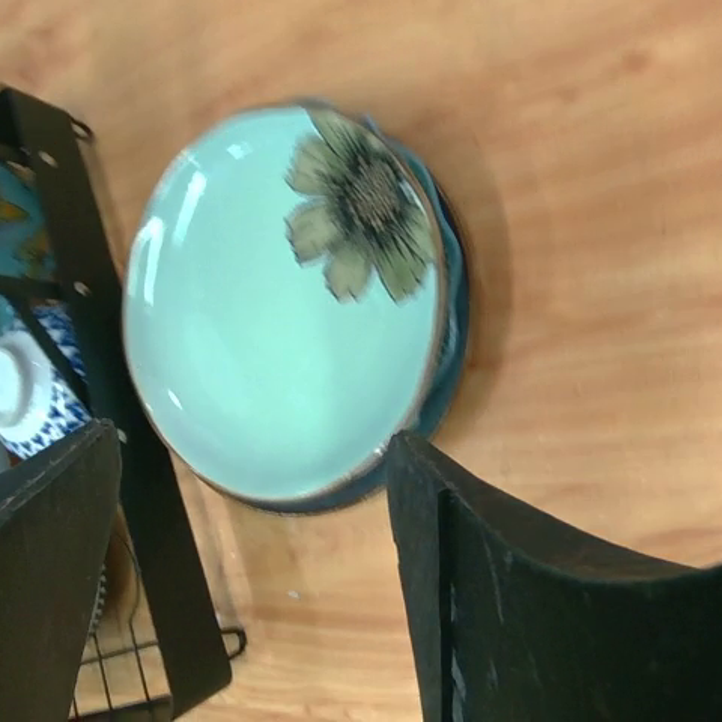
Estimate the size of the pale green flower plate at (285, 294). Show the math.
True size ≈ 19.6 cm
Opposite edges: (285, 107), (285, 503)
Size in the image = 503 - 107 = 396 px
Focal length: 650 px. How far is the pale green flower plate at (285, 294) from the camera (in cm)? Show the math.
Depth = focal length * true size / size in the image = 650 * 19.6 / 396 = 32.2 cm
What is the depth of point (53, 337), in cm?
37.8
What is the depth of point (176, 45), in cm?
43.1
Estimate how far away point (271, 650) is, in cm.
37.6
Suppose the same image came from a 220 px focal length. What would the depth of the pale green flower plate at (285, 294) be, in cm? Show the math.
Depth = focal length * true size / size in the image = 220 * 19.6 / 396 = 10.9 cm
